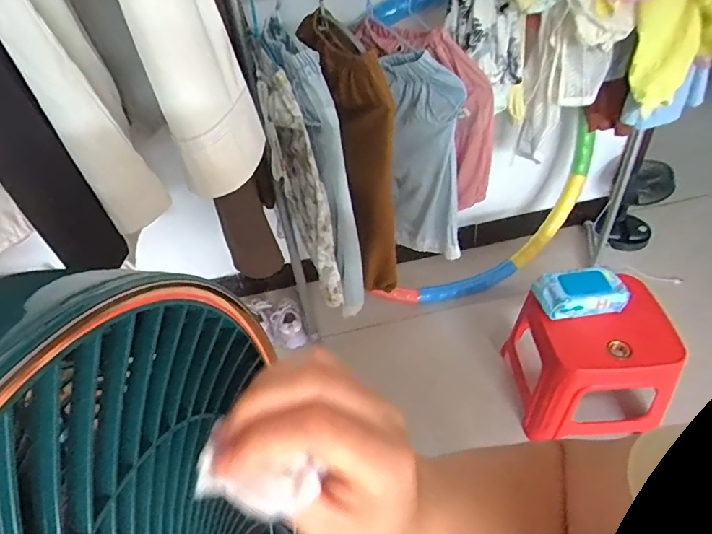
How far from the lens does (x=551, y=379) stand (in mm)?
950

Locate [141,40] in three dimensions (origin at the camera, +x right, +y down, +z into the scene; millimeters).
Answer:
(-253, -268, 541)

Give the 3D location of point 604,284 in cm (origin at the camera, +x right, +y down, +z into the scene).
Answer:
(52.2, 3.7, 96.1)

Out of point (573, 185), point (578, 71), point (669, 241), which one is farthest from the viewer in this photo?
point (669, 241)

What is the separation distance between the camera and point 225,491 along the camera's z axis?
0.587 feet

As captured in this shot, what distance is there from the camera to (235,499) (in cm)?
17.8

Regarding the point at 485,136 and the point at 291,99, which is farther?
the point at 485,136

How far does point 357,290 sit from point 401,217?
192mm

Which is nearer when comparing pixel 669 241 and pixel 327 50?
pixel 327 50

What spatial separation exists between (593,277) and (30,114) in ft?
3.331

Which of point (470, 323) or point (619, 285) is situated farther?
point (470, 323)

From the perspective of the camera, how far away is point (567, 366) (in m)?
0.910

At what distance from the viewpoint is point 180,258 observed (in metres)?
1.430

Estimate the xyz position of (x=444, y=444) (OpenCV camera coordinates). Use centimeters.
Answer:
(25.0, 50.4, 129.9)

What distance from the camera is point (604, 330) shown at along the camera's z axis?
3.102 feet

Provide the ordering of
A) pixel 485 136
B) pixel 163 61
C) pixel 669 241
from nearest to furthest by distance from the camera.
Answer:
pixel 163 61
pixel 485 136
pixel 669 241

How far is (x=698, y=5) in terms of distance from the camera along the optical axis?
2.560ft

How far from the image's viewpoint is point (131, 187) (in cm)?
61.9

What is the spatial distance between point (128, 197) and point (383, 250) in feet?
1.761

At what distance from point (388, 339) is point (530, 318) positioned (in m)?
0.447

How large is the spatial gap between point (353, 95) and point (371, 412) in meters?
0.663

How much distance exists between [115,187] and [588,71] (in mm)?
890

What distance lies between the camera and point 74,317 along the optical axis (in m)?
0.182
